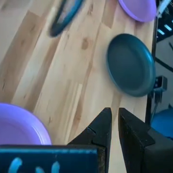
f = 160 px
the dark grey plate located at <130, 65> distance from viewpoint	48.2 centimeters
farthest of the spot at pixel <85, 25> and the spot at pixel <68, 123>	the spot at pixel <85, 25>
Euclidean the dark grey plate located at <130, 65>–the spot at pixel <85, 25>	18.1 centimeters
distance to the spot at pixel <171, 47> minus distance to the spot at pixel <139, 10>	169.4 centimeters
the wooden table located at <20, 57> distance from viewpoint	33.8 centimeters
